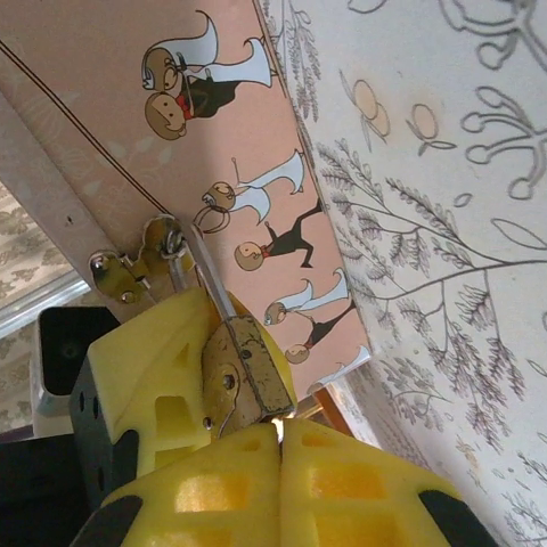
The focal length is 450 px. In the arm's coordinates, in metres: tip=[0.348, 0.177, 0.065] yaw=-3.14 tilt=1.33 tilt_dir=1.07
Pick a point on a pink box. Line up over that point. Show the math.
Pink box: pixel (133, 125)
Where the gripper would land: (491, 326)
Error right in the image ≈ -0.088 m
Error up in the image ≈ -0.020 m (measured in the arm's xy plane; from this camera angle, the point appears above the landing spot)
Image right, in the arm's axes = (cos(yaw), sin(yaw)) = (cos(-3.14), sin(-3.14)) = (-1.000, -0.002)
Image up, in the arm's axes = (-sin(yaw), cos(yaw)) = (0.002, -1.000)
Move = error right * image right + error up * image up = -0.088 * (-1.000, -0.002) + (-0.020) * (0.002, -1.000) = (0.088, 0.020) m
Goal = tip + move = (0.348, 0.177) + (0.088, 0.020) = (0.436, 0.197) m
Distance to move = sqrt(0.088^2 + 0.020^2) = 0.090 m
Lined up already (within 0.02 m)? 0.090 >= 0.02, so no
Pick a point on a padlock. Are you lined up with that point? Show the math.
Padlock: pixel (248, 367)
Where the gripper would land: (491, 326)
Error right in the image ≈ -0.016 m
Error up in the image ≈ -0.008 m
Image right, in the arm's axes = (cos(yaw), sin(yaw)) = (cos(-3.14), sin(-3.14)) = (-1.000, -0.002)
Image up, in the arm's axes = (-sin(yaw), cos(yaw)) = (0.002, -1.000)
Move = error right * image right + error up * image up = -0.016 * (-1.000, -0.002) + (-0.008) * (0.002, -1.000) = (0.016, 0.008) m
Goal = tip + move = (0.348, 0.177) + (0.016, 0.008) = (0.364, 0.185) m
Distance to move = sqrt(0.016^2 + 0.008^2) = 0.018 m
Lined up (within 0.02 m)? 0.018 < 0.02, so yes
